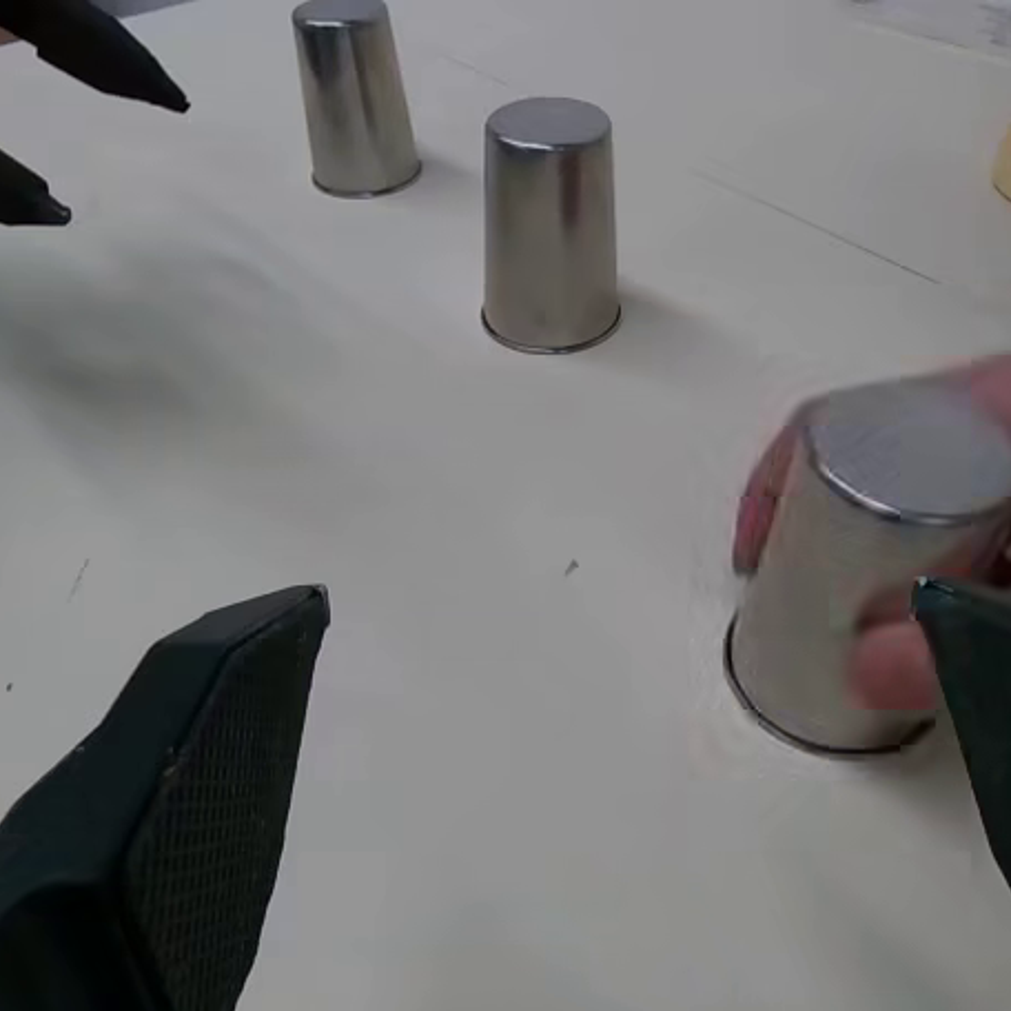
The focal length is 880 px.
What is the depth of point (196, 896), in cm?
6.6
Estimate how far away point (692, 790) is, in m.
0.215
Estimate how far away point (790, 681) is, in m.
0.215
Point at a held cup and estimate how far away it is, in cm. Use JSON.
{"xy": [870, 568], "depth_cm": 18.2}
